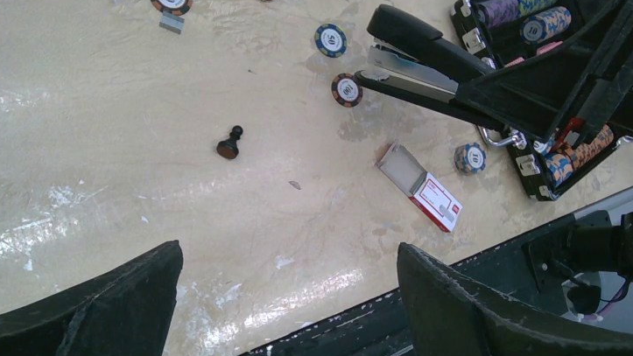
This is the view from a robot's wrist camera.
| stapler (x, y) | (419, 48) |
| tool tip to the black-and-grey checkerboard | no black-and-grey checkerboard in this image |
